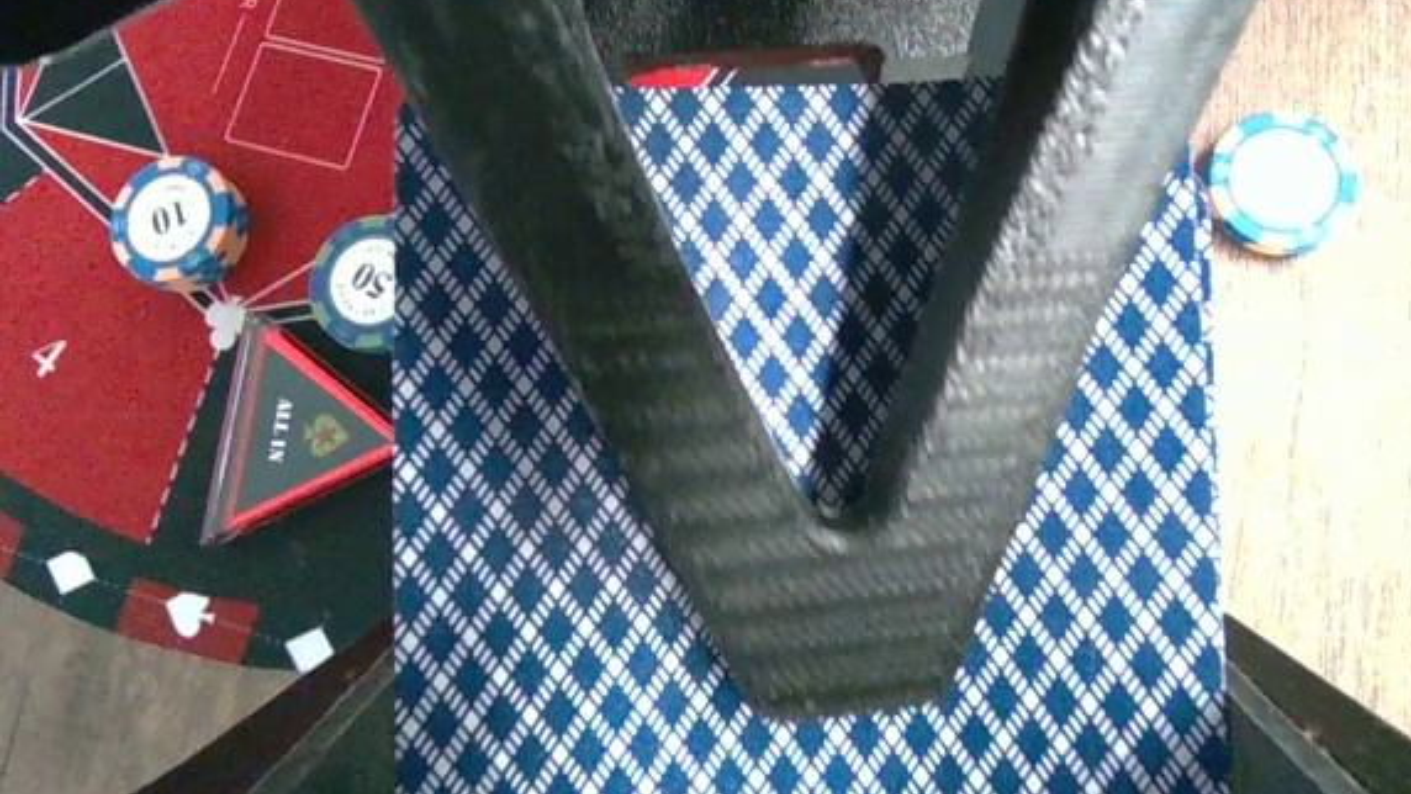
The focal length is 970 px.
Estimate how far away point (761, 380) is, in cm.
7.2
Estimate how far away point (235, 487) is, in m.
0.287
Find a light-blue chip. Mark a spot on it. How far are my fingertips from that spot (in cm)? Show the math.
Where the fingertips would meet: pixel (805, 641), depth ≈ 9.5 cm
Light-blue chip: pixel (1279, 181), depth ≈ 26.9 cm
Ahead = object depth − fingertip depth = 26.9 − 9.5 = 17.4 cm
Right of the fingertips ≈ 13.4 cm
Down from the fingertips ≈ -6.5 cm
Distance = √(ahead² + right² + down²) = √(17.4² + 13.4² + (-6.5)²) = 22.9 cm
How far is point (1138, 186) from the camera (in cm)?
6.1
